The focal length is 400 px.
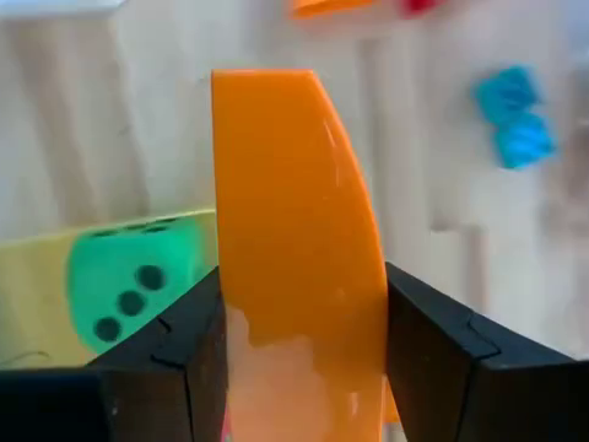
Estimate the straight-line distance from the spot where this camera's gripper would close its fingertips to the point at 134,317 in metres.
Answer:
0.171

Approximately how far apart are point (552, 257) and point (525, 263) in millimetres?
23

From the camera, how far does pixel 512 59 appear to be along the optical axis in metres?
0.310

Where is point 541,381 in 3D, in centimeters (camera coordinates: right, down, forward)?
(3.0, 1.9, 5.0)

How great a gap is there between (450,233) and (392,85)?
0.420 ft

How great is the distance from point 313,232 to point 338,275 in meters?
0.011

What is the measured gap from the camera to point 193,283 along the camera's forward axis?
251mm

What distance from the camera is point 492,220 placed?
334 millimetres

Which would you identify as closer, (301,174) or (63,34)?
(301,174)

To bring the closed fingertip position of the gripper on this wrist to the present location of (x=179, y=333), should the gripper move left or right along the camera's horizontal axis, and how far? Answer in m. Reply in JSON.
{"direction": "left", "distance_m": 0.024}

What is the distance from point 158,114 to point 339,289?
0.255 meters

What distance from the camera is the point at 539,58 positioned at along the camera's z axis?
0.311m

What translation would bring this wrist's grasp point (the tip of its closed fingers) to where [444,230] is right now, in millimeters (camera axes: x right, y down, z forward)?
(117, -11, 223)

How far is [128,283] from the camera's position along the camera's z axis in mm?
236

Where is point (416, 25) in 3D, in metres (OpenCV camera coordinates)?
(0.090, -0.145, 0.300)

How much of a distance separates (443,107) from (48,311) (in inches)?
13.04

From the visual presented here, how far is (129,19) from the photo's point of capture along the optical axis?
28.2cm

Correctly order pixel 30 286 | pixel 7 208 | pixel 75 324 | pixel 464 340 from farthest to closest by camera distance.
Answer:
pixel 7 208 > pixel 30 286 > pixel 75 324 > pixel 464 340

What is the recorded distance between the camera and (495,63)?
0.309 m

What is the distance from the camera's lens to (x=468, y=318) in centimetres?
7.5

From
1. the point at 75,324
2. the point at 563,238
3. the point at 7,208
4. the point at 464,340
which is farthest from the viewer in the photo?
the point at 563,238

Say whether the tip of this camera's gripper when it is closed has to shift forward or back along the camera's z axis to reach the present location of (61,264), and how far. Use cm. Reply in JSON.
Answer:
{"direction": "forward", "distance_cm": 15.4}

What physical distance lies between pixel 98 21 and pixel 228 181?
27.2 centimetres

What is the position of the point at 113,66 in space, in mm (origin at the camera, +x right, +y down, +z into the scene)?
(-134, -114, 287)

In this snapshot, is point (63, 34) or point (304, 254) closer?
point (304, 254)

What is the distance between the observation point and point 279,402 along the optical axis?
9.4 centimetres

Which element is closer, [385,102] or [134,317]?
[134,317]
